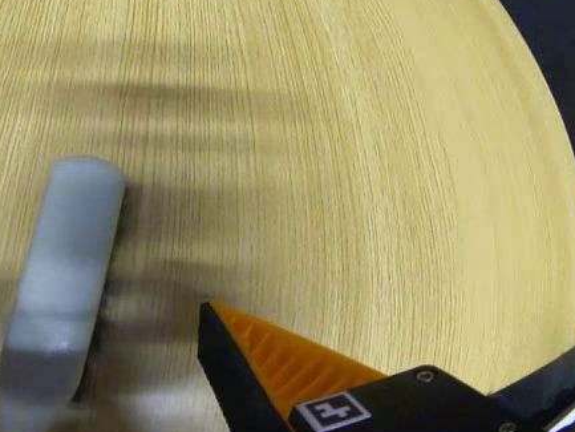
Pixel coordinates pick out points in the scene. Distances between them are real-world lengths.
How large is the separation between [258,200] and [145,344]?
0.353ft

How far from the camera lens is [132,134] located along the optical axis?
225mm

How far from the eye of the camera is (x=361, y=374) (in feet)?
0.39

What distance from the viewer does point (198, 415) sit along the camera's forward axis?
198 millimetres

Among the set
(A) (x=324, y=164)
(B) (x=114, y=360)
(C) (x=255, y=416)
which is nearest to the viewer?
(C) (x=255, y=416)

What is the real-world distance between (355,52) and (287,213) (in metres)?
0.17

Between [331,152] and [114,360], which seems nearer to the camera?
[114,360]

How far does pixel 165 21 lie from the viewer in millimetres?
262

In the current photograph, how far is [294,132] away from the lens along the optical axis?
0.27 metres

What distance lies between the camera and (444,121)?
0.33 metres

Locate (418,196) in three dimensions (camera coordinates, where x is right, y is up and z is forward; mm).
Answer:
(96, 10, 295)

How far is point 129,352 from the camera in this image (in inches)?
7.57

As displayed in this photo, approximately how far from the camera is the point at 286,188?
254 mm

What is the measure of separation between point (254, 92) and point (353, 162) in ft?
0.28

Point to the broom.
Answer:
(49,294)

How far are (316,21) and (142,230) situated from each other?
9.31 inches

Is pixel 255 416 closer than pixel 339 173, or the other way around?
pixel 255 416

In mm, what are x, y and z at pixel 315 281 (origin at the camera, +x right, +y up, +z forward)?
(18, -42, 244)
